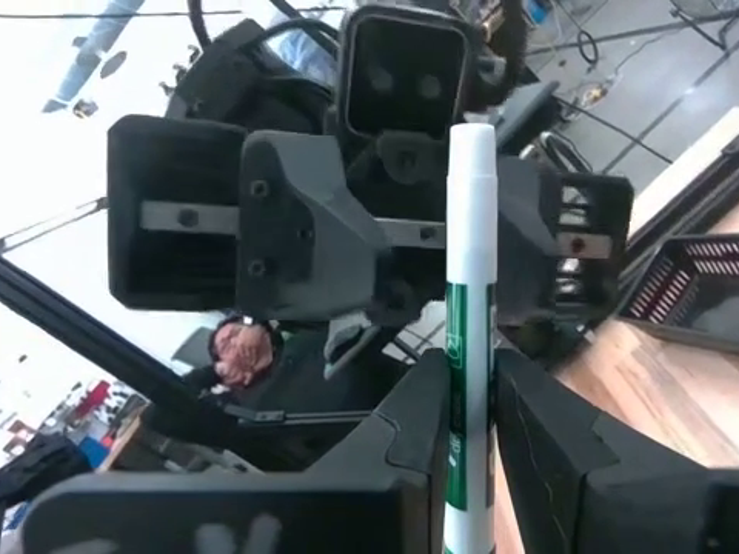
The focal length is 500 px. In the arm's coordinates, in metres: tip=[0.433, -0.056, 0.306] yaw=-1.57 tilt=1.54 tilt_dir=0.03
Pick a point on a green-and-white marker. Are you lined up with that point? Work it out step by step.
Green-and-white marker: pixel (468, 277)
Spot straight below the gripper: below the image
Offset right in the image ~ 0.014 m
Offset up in the image ~ -0.004 m
Image right, in the arm's axes = (cos(yaw), sin(yaw)) = (cos(-1.57), sin(-1.57)) = (0.001, -1.000)
Image up, in the arm's axes = (-sin(yaw), cos(yaw)) = (1.000, 0.001)
Move = offset right * image right + offset up * image up = 0.014 * (0.001, -1.000) + (-0.004) * (1.000, 0.001) = (-0.004, -0.014) m
Target = tip + move = (0.433, -0.056) + (-0.004, -0.014) = (0.429, -0.070) m
Length of the move = sqrt((-0.004)**2 + (-0.014)**2) = 0.015 m
Lined up (within 0.02 m)? 0.015 < 0.02, so yes
